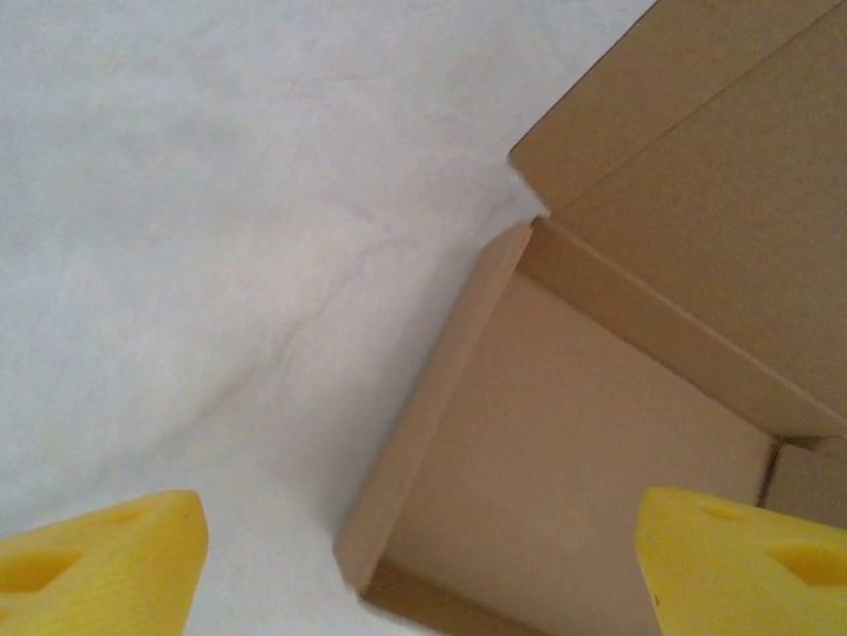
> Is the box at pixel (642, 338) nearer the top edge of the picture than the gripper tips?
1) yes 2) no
1
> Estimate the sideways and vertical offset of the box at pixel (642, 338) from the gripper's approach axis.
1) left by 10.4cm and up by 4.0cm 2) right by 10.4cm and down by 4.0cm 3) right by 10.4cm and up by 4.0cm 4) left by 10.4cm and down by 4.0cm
2
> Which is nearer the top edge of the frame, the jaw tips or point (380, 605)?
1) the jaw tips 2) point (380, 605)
1
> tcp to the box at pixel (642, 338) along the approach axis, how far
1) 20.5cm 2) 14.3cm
2
